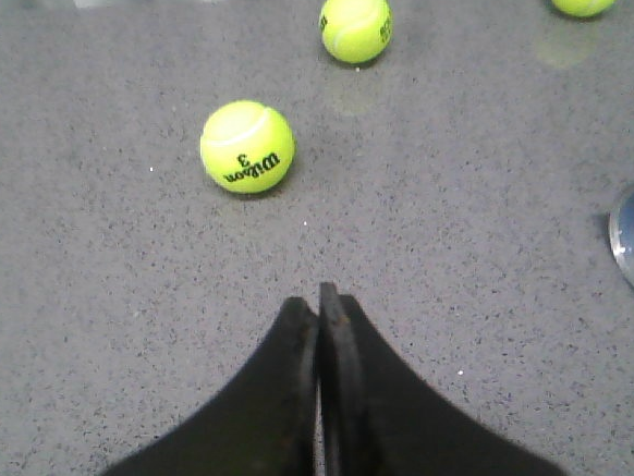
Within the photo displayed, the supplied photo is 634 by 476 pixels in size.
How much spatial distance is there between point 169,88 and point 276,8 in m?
0.169

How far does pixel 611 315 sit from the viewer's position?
34.3 centimetres

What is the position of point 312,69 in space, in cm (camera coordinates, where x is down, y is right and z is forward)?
(-16.2, -0.5, 50.5)

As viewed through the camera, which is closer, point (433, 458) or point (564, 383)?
point (433, 458)

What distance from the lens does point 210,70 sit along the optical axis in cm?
50.7

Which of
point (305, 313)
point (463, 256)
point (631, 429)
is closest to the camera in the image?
point (305, 313)

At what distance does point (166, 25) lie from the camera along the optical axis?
55.7cm

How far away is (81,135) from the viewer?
1.482 ft

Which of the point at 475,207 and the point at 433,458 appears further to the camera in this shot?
the point at 475,207

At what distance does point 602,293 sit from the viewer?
352 mm

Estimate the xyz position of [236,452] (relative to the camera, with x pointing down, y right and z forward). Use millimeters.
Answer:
(25, -9, 63)

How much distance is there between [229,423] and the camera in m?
0.071

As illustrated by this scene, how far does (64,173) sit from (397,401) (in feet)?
1.360

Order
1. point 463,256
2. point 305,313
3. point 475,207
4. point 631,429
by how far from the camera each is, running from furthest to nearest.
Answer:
point 475,207, point 463,256, point 631,429, point 305,313

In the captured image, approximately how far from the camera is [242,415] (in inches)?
2.88

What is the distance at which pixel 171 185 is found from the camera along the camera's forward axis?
416 mm

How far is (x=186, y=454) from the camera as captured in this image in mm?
63

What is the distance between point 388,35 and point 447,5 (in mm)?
131

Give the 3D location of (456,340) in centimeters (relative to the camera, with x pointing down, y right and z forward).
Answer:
(6.3, 8.6, 33.5)

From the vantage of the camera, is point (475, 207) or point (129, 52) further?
point (129, 52)

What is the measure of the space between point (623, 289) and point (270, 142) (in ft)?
0.832

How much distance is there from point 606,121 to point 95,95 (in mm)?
450

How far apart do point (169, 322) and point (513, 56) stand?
401 mm
